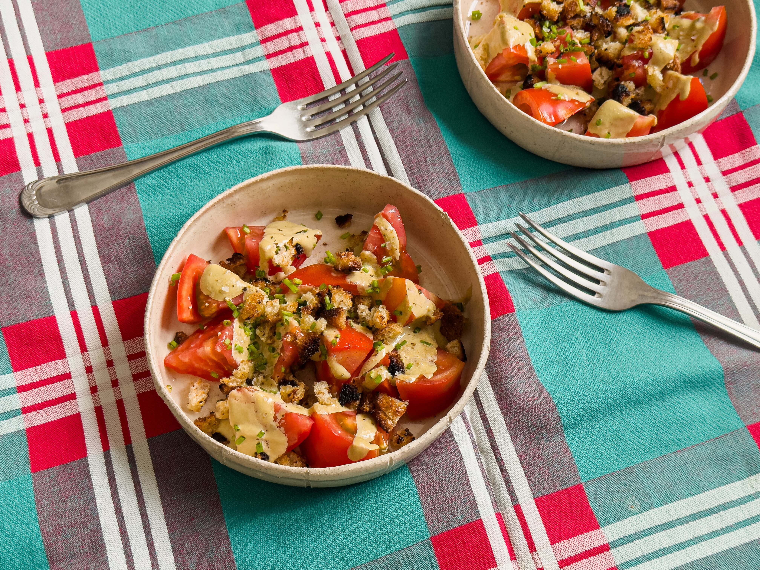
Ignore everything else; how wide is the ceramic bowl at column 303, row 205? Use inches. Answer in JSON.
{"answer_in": 6.4}
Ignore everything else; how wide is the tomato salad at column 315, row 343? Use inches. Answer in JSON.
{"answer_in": 5.2}
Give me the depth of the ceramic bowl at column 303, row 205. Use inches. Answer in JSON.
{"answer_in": 18.0}
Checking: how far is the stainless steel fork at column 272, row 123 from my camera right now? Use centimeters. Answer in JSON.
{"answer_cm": 48.6}
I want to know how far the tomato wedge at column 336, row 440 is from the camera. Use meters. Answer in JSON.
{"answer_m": 0.388}
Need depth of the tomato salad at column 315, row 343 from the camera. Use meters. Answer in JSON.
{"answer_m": 0.406}
